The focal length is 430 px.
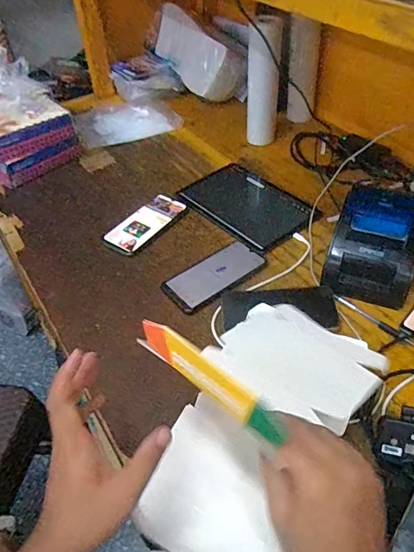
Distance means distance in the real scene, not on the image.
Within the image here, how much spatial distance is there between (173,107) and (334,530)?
1.02m

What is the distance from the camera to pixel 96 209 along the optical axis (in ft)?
2.71

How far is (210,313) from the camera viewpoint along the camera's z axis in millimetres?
658

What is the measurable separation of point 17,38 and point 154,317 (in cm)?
153.1

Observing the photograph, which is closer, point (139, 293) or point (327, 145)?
point (139, 293)

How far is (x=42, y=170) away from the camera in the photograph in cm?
92.7

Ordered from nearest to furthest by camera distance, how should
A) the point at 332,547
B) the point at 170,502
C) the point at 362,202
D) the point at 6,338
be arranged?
the point at 332,547
the point at 170,502
the point at 362,202
the point at 6,338

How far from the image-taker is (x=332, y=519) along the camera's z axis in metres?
0.32

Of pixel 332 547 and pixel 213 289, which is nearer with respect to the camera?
pixel 332 547

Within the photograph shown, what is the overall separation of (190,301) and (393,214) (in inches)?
13.15

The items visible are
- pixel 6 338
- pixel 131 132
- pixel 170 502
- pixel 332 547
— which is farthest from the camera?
pixel 6 338

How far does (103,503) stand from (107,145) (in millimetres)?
826

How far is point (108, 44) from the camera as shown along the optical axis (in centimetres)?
113.5

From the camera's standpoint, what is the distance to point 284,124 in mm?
1000

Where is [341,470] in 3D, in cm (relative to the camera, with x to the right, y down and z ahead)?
(10.3, 14.9, 33.1)

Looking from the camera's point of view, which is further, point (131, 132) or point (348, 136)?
point (131, 132)

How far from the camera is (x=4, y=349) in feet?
5.08

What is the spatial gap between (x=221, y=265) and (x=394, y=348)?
0.29 meters

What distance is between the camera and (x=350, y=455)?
1.152 ft

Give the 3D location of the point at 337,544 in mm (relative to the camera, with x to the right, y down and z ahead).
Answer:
(94, 194, 311)

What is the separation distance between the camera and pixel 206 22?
3.819 feet

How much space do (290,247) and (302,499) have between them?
1.586 feet

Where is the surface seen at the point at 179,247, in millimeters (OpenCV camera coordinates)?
(-48, -50, 766)
